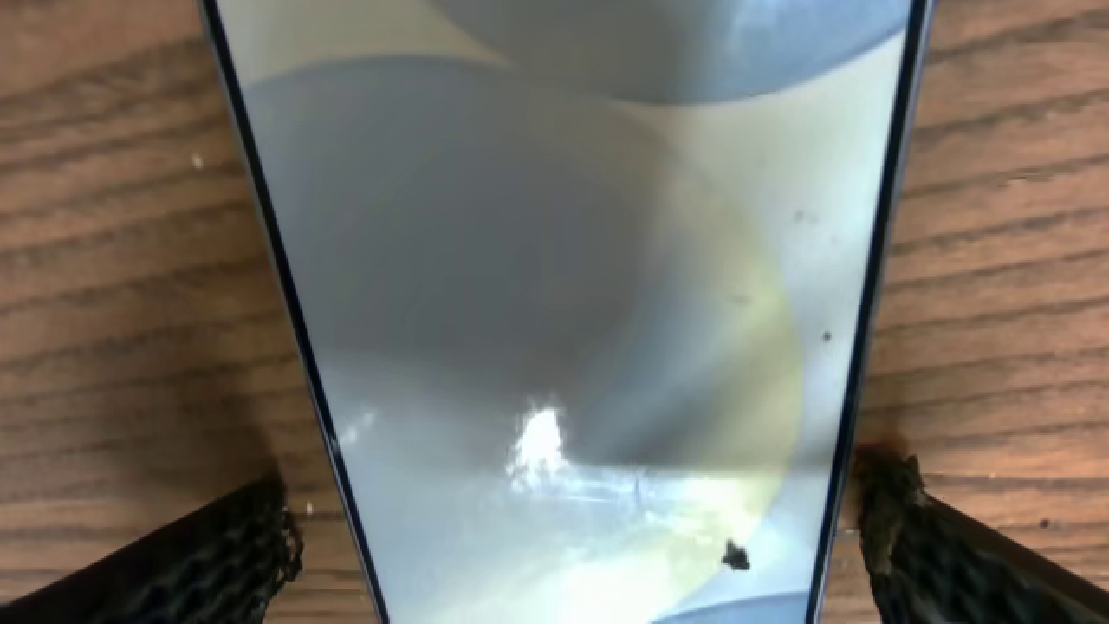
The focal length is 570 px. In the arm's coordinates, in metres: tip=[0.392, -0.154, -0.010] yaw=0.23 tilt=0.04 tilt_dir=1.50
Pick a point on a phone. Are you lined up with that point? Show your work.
Phone: at (579, 181)
Where the gripper would land: (550, 512)
Error right in the picture ~ 0.003 m
Error up in the picture ~ 0.056 m
Picture right, in the arm's axes = (cos(yaw), sin(yaw)) = (cos(0.23), sin(0.23)) = (0.974, 0.228)
Picture up, in the arm's axes = (-sin(yaw), cos(yaw)) = (-0.228, 0.974)
Move = error right * picture right + error up * picture up = 0.003 * (0.974, 0.228) + 0.056 * (-0.228, 0.974) = (-0.010, 0.055) m
Goal = tip + move = (0.392, -0.154) + (-0.010, 0.055) = (0.382, -0.099) m
Distance to move = sqrt((-0.010)**2 + 0.055**2) = 0.056 m
Lined up (within 0.02 m)? 0.056 >= 0.02, so no
